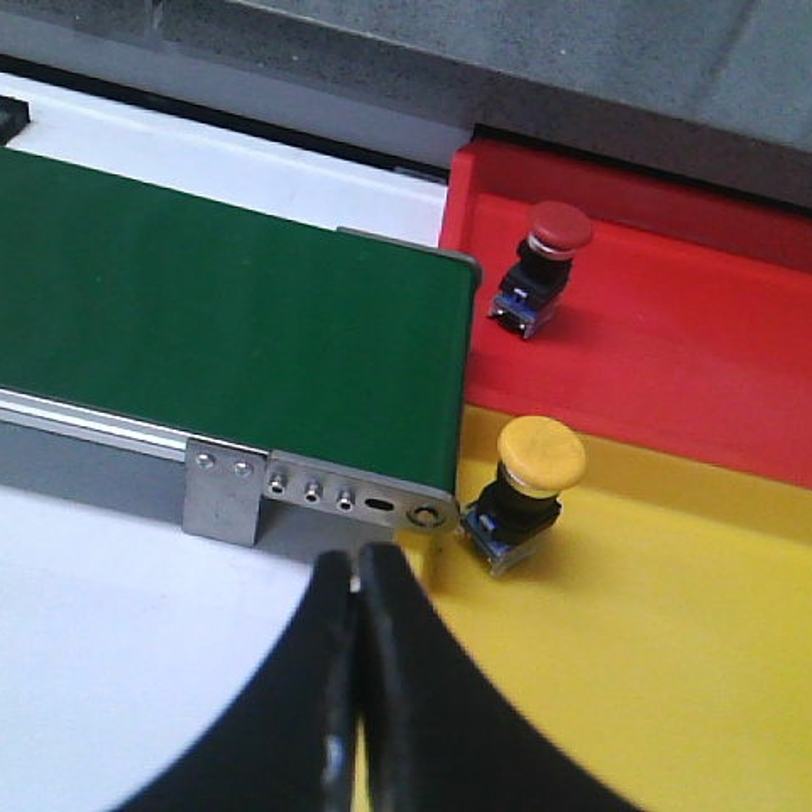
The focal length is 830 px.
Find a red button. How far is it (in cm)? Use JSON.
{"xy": [560, 227], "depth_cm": 45.8}
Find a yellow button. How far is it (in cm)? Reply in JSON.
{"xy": [542, 455], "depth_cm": 34.7}
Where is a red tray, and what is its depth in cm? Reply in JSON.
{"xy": [726, 329], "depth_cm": 54.3}
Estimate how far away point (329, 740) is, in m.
0.070
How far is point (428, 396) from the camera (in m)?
0.369
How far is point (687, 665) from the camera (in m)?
0.378
